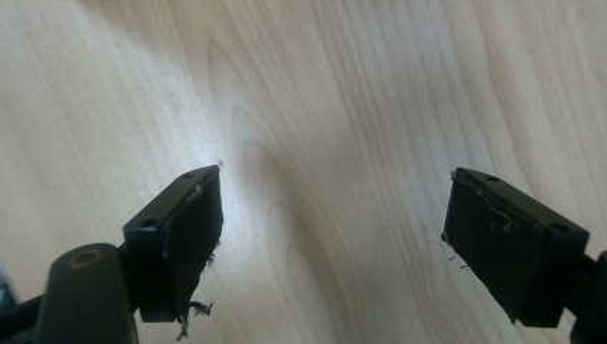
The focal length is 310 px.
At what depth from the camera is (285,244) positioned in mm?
143

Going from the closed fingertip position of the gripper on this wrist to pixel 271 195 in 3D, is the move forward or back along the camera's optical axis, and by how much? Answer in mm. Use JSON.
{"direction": "forward", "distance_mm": 29}

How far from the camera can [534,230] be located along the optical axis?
66 millimetres

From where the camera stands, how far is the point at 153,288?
0.07 m

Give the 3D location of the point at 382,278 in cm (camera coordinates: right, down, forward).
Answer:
(3.8, 5.0, 14.6)

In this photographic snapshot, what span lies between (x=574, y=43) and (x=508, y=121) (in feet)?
0.14

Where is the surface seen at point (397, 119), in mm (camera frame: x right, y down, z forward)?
(42, -23, 140)

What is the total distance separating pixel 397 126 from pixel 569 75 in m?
0.08

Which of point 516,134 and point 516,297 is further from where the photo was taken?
point 516,134

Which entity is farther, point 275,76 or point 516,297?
point 275,76

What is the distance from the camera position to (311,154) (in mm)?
140

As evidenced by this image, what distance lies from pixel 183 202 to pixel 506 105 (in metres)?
0.14

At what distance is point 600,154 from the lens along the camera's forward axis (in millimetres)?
144

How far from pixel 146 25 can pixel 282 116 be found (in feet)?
0.23

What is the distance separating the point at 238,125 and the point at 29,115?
9.1 cm

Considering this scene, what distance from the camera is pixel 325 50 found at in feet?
0.45

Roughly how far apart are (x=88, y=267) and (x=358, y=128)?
0.11m

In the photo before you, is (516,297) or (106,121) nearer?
(516,297)

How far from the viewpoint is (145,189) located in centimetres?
14.0

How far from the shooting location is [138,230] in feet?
0.21

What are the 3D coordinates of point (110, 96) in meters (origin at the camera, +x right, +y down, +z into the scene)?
(-0.084, -0.033, 0.136)

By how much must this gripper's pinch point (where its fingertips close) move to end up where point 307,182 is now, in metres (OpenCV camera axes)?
(-0.007, -0.002, 0.029)

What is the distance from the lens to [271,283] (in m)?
0.14

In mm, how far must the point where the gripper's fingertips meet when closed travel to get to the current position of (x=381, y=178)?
40

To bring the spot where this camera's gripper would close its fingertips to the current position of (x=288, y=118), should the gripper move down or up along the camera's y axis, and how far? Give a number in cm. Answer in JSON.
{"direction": "up", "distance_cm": 3.0}
